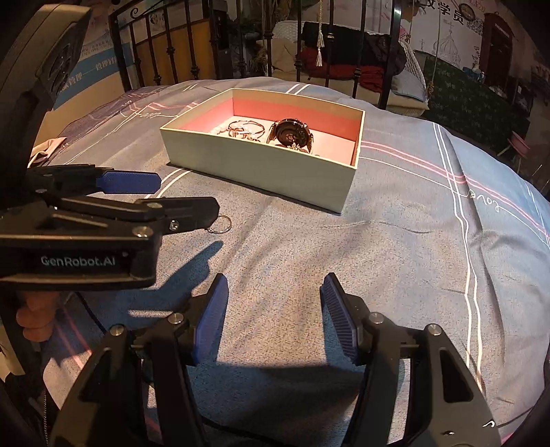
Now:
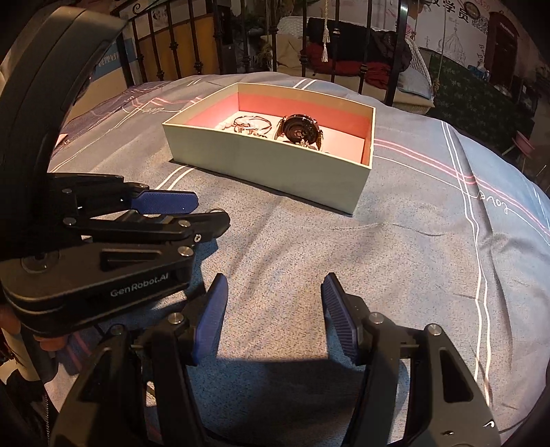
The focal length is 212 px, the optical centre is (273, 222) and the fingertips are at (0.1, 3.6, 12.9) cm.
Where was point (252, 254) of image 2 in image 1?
[244, 250]
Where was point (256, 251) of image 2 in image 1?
[248, 247]
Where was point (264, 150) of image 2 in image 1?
[257, 153]
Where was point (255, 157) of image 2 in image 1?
[249, 160]
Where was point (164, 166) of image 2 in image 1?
[162, 169]
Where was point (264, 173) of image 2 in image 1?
[257, 176]
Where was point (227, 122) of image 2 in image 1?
[222, 126]
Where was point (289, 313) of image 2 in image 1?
[279, 305]
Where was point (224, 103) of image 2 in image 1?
[219, 108]
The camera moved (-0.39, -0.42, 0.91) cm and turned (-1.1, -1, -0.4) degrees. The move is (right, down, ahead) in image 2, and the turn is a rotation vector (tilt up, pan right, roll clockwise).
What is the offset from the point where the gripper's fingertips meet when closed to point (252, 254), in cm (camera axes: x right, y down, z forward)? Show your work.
Same point in image 1: (244, 250)
Lens distortion: small
With the camera's turn undone = (244, 250) rotated by (1.1, 1, 0.4) degrees = (248, 246)
Disparity in y = 246 - 254 = -8 px, too small to triangulate
Depth ~ 13.9 cm
Right of the camera = (x - centre x) * depth / focal length = (252 - 273) * 13.9 / 212 = -1.4 cm
Down from the camera = (y - centre y) * depth / focal length = (254 - 222) * 13.9 / 212 = 2.1 cm
From the fingertips = (right, down, depth) - fingertips = (-1.4, 2.1, 13.9) - (0.1, 3.6, 12.9) = (-1.5, -1.5, 1.0) cm
Would closing now pinch that exact spot? maybe
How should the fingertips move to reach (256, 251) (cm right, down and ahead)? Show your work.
Same point in image 1: (248, 247)
Lens distortion: small
With the camera's turn undone = (248, 247) rotated by (1.1, 1, 0.4) degrees = (252, 243)
Disparity in y = 243 - 251 = -8 px, too small to triangulate
Depth ~ 14.1 cm
Right of the camera = (x - centre x) * depth / focal length = (256 - 273) * 14.1 / 212 = -1.1 cm
Down from the camera = (y - centre y) * depth / focal length = (251 - 222) * 14.1 / 212 = 1.9 cm
From the fingertips = (right, down, depth) - fingertips = (-1.1, 1.9, 14.1) - (0.1, 3.6, 12.9) = (-1.2, -1.7, 1.2) cm
Would closing now pinch that exact spot? no
